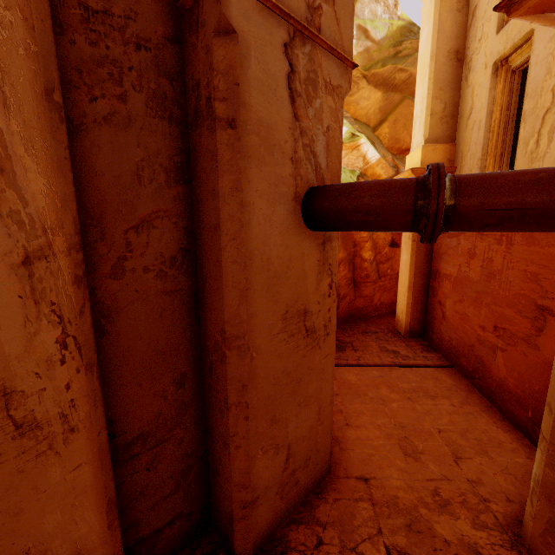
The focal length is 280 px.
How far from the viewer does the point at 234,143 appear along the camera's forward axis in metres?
2.45

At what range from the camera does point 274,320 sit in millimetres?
3037

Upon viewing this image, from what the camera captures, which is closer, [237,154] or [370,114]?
[237,154]

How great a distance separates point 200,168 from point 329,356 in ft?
9.56

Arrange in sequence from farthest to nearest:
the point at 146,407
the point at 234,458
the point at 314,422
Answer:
the point at 314,422 > the point at 234,458 > the point at 146,407

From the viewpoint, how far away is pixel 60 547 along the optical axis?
2.10 metres

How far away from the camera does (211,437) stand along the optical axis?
130 inches

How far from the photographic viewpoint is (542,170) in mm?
2150

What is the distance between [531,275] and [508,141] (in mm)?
3715

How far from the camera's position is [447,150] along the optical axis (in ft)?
27.2

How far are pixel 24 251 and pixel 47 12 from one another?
149cm

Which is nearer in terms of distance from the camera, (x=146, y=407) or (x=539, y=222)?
(x=539, y=222)

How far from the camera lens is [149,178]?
8.36ft

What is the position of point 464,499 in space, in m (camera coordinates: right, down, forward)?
(2.66, 3.15, 3.95)

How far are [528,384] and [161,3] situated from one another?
7.51 meters

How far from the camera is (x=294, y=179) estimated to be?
9.77ft

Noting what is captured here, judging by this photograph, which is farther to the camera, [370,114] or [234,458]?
[370,114]

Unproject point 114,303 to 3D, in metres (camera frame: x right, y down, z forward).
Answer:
(-1.46, 0.24, 2.48)

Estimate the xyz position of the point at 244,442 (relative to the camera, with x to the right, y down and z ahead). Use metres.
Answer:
(-0.36, 1.79, 3.00)

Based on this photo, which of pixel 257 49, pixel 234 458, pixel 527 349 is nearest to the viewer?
pixel 257 49

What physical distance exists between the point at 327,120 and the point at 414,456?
17.5 ft

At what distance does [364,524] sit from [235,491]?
1883mm

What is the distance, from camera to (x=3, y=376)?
1.76 meters
